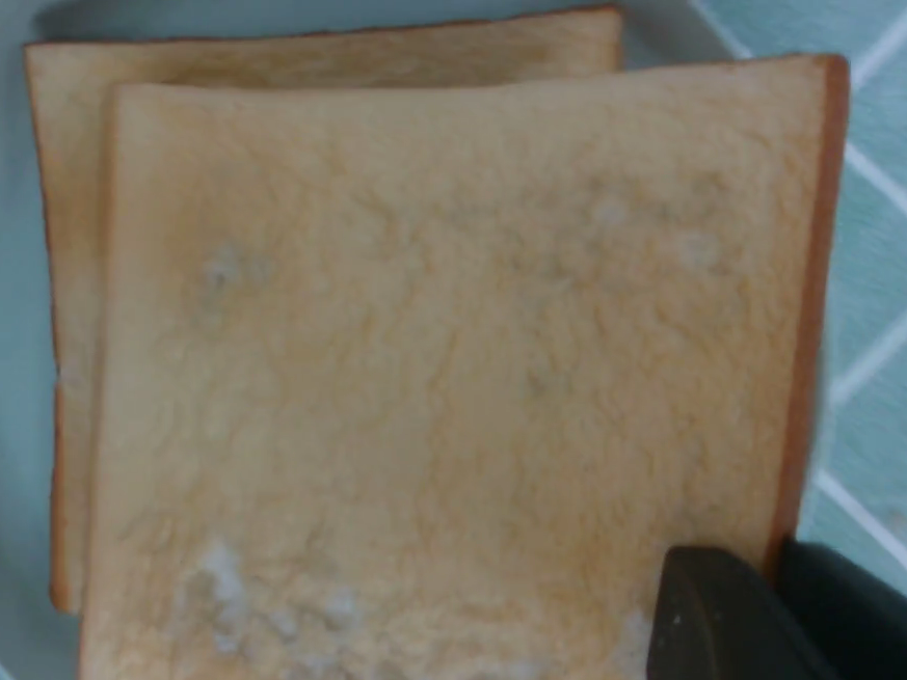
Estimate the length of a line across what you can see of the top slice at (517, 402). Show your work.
Physical size: about 9.7 cm
Edges: (99, 402), (812, 402)
Size in pixels = 812 - 99 = 713 px
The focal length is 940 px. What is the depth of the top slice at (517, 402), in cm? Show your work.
Depth = focal length * physical size / size in pixels = 940 * 9.7 / 713 = 12.8 cm
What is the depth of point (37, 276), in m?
0.205
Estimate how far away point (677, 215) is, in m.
0.120
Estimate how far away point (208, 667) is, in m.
0.134
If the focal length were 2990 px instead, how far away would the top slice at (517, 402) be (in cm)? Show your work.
Depth = focal length * physical size / size in pixels = 2990 * 9.7 / 713 = 40.7 cm
